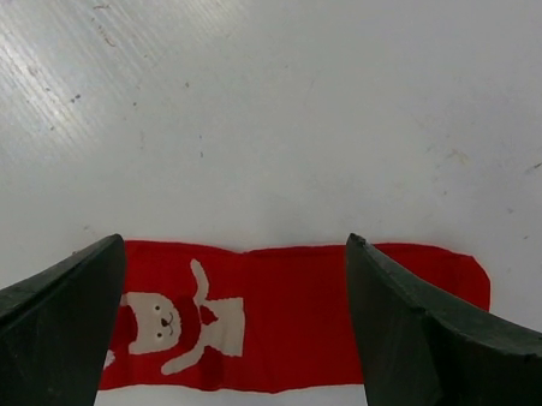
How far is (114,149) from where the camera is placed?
0.266 metres

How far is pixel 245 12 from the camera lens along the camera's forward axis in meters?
0.259

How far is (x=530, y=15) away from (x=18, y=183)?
0.309 meters

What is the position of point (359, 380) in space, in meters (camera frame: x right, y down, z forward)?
(0.053, 0.107, 0.290)

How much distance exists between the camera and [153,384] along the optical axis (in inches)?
11.15

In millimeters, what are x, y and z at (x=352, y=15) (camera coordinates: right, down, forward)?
(46, -105, 263)

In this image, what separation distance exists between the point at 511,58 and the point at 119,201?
0.241m

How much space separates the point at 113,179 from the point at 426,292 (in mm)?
212

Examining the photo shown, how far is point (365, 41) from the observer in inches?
10.49

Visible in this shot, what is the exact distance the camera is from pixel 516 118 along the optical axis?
28.1cm

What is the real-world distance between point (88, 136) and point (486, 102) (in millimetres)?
231

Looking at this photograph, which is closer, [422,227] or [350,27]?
[350,27]

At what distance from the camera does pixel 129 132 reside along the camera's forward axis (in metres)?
0.265

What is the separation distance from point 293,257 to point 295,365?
6.4 cm

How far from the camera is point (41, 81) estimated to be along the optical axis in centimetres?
25.6

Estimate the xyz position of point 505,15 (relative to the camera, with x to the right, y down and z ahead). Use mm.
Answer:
(133, -107, 270)

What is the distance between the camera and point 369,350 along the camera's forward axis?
0.120m

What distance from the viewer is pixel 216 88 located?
0.868 ft

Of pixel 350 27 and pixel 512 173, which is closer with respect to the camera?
pixel 350 27

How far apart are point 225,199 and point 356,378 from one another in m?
0.134
